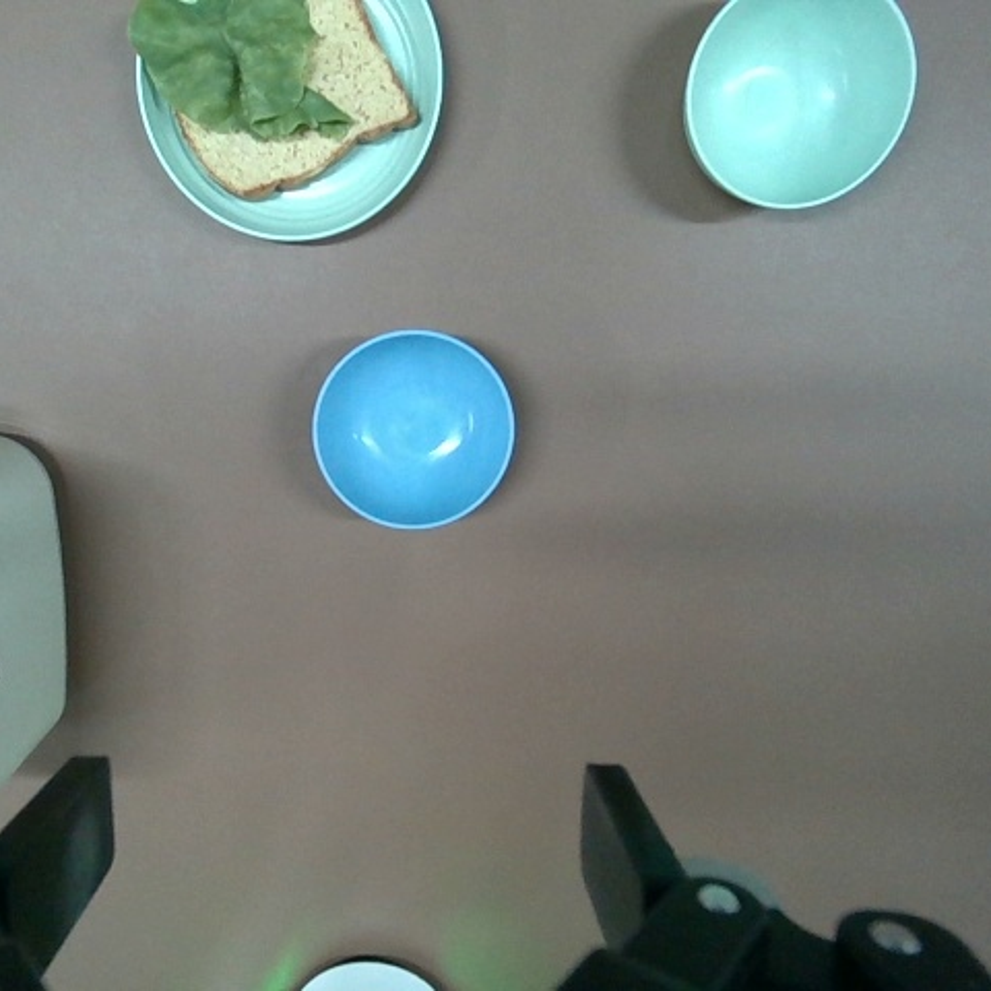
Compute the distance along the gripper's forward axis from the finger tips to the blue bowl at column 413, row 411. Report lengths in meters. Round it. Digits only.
0.43
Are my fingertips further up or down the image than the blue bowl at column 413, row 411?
Down
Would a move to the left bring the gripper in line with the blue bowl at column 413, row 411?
No
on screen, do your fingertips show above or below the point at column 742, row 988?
Above
